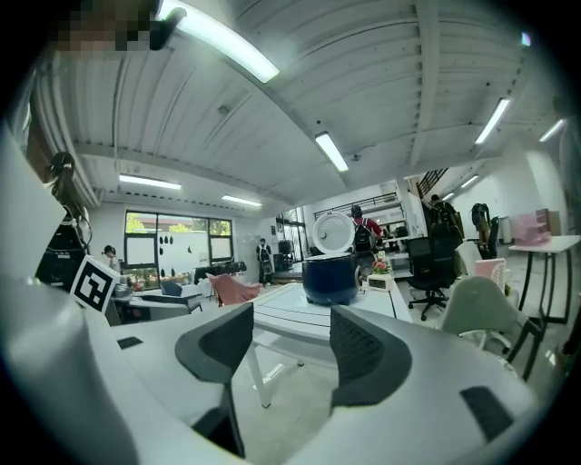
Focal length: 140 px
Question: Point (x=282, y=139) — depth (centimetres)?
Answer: 199.2 centimetres

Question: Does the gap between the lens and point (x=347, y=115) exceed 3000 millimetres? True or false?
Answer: false

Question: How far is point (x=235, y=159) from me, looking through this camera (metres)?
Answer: 2.302 metres

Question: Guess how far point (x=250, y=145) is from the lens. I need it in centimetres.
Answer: 202.6 centimetres

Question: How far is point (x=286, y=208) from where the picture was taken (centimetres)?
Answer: 507.0 centimetres

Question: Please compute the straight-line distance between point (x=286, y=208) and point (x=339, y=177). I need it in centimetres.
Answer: 237.4 centimetres

